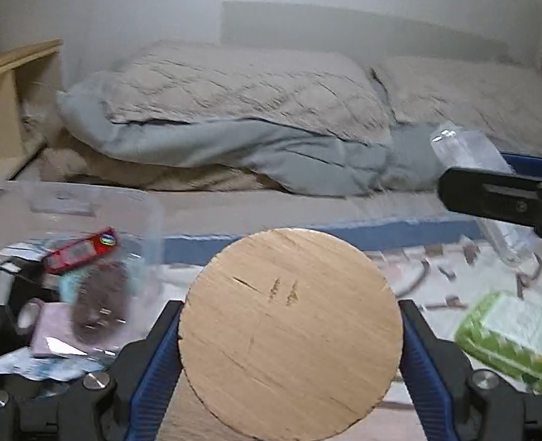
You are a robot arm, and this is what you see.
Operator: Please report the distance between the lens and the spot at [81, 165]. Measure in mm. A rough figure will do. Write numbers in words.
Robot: seven hundred forty-nine millimetres
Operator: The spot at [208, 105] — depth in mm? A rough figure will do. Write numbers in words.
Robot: seven hundred eighty-nine millimetres
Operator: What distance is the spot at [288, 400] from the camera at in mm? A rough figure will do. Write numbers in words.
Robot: ninety-three millimetres
